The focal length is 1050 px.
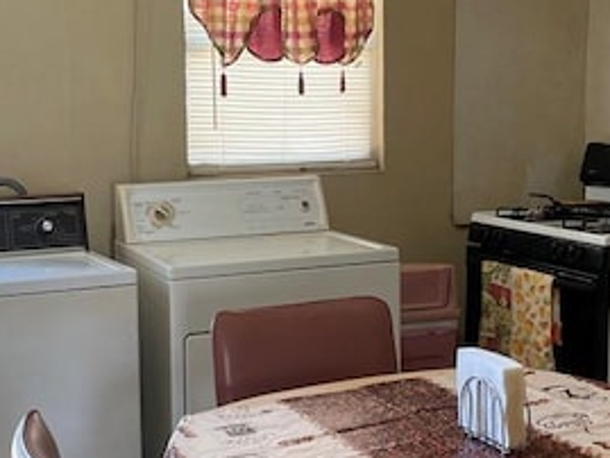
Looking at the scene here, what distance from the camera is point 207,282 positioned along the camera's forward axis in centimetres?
301

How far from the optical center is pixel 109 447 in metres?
2.90

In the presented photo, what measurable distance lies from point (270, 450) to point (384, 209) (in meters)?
2.21

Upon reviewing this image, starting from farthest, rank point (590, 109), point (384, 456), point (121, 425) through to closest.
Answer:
1. point (590, 109)
2. point (121, 425)
3. point (384, 456)

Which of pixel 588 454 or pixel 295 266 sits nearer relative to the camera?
pixel 588 454

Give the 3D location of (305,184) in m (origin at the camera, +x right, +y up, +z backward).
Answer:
(0.00, 0.16, -3.77)

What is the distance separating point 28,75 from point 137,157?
0.45 meters

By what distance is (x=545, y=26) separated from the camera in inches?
165

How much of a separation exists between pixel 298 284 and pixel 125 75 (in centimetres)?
100

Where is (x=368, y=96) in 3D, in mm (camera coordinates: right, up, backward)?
(244, 510, -4000)

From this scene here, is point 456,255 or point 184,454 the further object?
point 456,255

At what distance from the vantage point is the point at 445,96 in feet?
13.3

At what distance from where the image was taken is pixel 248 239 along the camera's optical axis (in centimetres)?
359

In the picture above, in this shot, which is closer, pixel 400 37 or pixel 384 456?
pixel 384 456

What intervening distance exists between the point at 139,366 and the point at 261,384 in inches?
29.3

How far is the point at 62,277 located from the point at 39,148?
775mm

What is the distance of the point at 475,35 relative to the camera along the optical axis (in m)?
4.07

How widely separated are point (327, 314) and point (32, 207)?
1.27m

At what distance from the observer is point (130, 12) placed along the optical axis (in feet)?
11.6

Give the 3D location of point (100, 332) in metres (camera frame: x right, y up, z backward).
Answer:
(-0.55, -0.28, -2.86)

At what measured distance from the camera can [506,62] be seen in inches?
163

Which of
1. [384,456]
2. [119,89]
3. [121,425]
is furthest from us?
[119,89]

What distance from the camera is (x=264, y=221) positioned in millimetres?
3673
